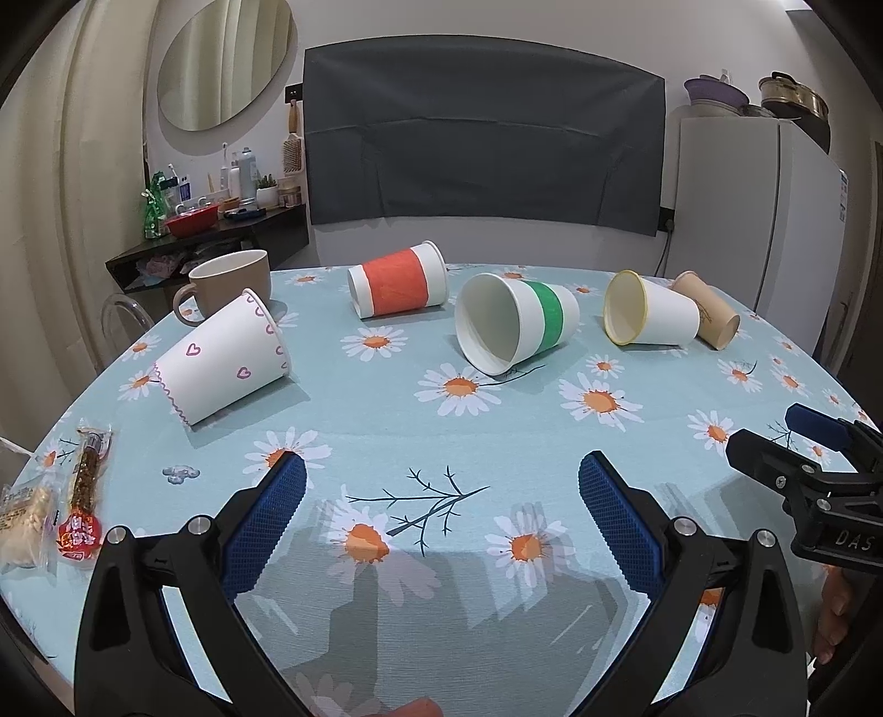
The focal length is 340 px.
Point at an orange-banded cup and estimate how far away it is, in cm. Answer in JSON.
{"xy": [398, 287], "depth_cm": 32.1}
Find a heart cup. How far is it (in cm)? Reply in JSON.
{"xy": [224, 367], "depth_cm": 18.9}
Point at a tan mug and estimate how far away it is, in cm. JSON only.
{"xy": [232, 287], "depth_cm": 30.4}
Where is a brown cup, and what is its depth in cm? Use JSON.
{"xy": [709, 317], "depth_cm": 29.1}
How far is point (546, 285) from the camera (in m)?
0.264
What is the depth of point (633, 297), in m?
0.285
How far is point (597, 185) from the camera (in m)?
0.890
